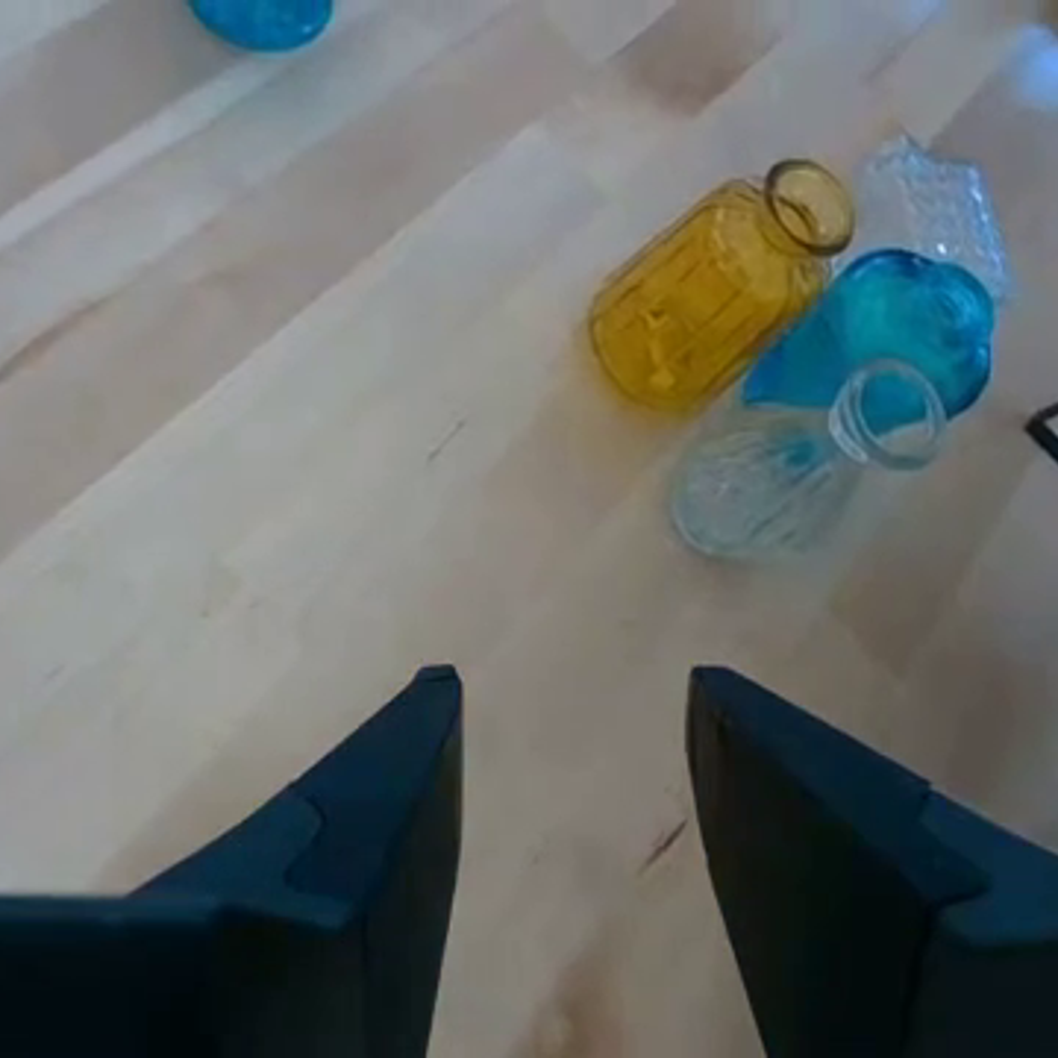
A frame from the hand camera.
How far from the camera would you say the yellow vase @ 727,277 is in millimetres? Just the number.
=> 327
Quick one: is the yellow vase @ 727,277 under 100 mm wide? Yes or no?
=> yes
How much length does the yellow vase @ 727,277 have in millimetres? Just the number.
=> 111
